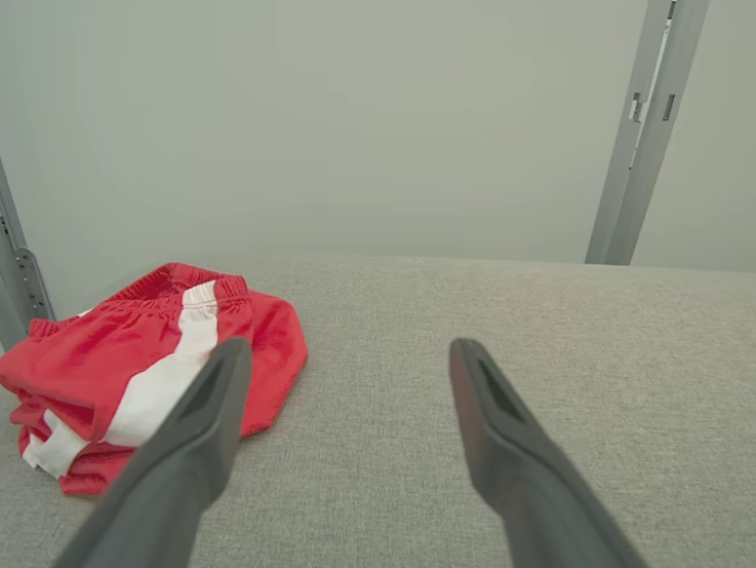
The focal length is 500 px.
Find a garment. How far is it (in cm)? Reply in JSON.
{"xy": [102, 370], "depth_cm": 27.2}
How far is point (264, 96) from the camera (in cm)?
72.3
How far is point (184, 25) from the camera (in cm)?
68.6
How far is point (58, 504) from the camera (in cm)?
25.5
